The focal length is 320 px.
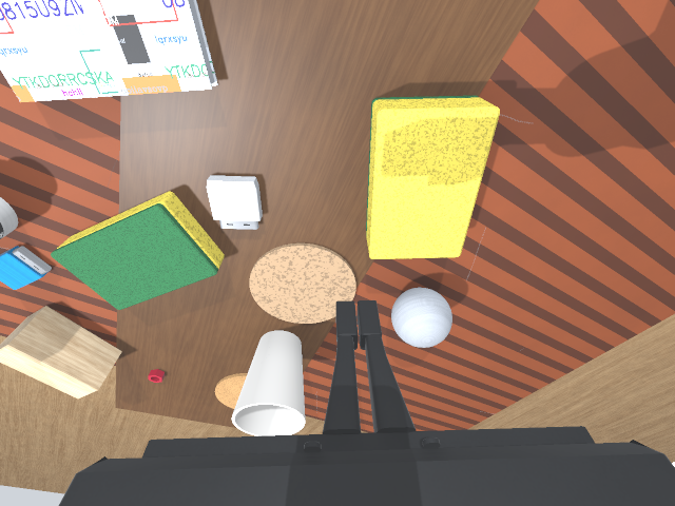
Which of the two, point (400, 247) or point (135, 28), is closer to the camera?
point (135, 28)

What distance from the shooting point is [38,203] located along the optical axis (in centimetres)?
25.6

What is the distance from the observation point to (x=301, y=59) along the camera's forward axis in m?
0.198

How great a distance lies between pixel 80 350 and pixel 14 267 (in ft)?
0.349

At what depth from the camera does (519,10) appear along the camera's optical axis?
0.607 ft

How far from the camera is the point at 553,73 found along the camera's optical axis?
206mm

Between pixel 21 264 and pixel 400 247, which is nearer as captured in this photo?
pixel 400 247

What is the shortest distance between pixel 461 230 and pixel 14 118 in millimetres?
324

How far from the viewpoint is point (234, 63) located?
0.653ft

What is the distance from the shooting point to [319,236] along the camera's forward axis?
0.916ft

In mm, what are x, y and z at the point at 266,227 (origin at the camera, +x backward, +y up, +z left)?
(-272, 22, 61)

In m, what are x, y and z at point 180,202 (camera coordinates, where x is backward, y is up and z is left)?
(-0.253, 0.040, 0.126)

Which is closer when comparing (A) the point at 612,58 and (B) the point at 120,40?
(B) the point at 120,40

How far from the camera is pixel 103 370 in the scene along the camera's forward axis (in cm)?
34.6

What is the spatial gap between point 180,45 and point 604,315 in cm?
46.3

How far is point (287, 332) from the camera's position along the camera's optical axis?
0.355 metres

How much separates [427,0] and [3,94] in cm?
27.6

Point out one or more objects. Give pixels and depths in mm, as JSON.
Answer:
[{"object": "block", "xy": [59, 353], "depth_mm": 317}, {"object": "cup", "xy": [273, 387], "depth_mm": 292}, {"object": "ball", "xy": [422, 317], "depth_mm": 277}, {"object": "sponge", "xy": [425, 173], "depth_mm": 207}, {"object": "plug", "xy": [235, 201], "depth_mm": 246}, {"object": "coaster", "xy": [302, 283], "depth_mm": 307}]
